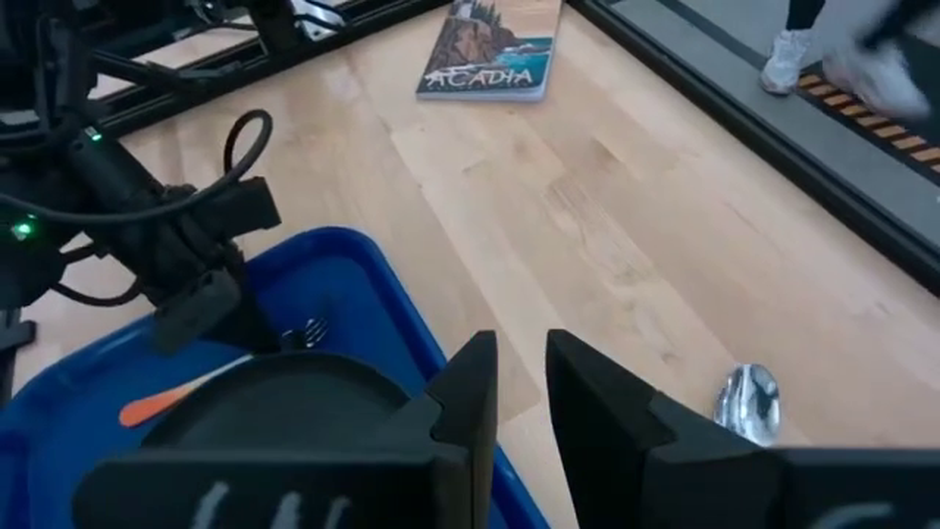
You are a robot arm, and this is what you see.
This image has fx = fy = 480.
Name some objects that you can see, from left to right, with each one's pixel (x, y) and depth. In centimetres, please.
1. blue tray: [63, 422]; 39.8 cm
2. fork with orange handle: [137, 412]; 39.1 cm
3. black plate: [316, 400]; 36.3 cm
4. Acadia book: [492, 50]; 58.4 cm
5. metal spoon: [748, 406]; 32.2 cm

